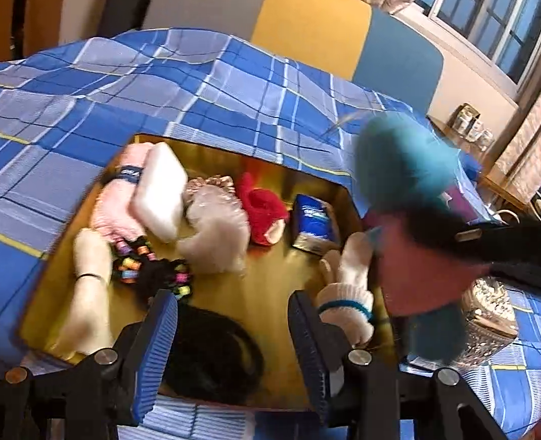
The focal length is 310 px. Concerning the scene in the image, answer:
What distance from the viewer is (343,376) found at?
75mm

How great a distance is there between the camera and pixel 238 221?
0.280 m

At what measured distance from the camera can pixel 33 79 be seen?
0.442m

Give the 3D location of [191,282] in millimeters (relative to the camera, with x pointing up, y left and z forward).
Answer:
(-50, 62, 240)

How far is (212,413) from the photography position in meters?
0.194

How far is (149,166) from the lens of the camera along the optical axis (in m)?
0.288

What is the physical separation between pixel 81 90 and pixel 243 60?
0.402 metres

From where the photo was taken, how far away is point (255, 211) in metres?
0.327

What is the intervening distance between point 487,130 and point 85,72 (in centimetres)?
187.4

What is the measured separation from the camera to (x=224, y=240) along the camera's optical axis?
0.265 metres

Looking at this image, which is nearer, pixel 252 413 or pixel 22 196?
pixel 252 413

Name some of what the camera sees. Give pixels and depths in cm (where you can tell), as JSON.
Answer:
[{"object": "blue tissue pack", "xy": [312, 223], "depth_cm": 35.1}, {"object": "cream roll", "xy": [90, 292], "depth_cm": 18.6}, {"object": "crumpled plastic bag", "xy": [216, 231], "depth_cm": 26.6}, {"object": "beaded black band", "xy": [150, 271]}, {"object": "white foam block", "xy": [161, 190], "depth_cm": 28.0}, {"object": "pink towel", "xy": [115, 201], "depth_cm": 25.8}]

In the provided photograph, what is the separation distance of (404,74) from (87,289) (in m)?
1.221

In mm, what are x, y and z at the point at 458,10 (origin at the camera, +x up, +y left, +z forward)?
(1056, -1024, 1121)

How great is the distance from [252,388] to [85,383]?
0.188 m

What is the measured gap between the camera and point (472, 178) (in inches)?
40.52

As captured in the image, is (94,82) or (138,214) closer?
(138,214)

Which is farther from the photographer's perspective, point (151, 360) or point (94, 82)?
point (94, 82)
